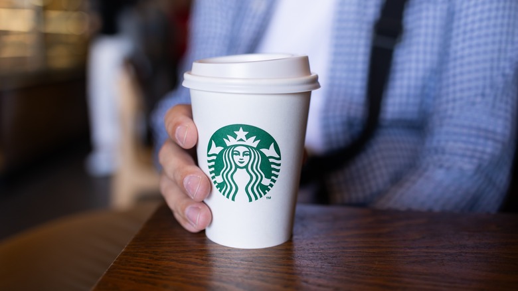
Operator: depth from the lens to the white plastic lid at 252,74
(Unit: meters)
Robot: About 0.436 m.
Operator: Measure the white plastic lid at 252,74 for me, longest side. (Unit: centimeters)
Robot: 8.8 cm or so.
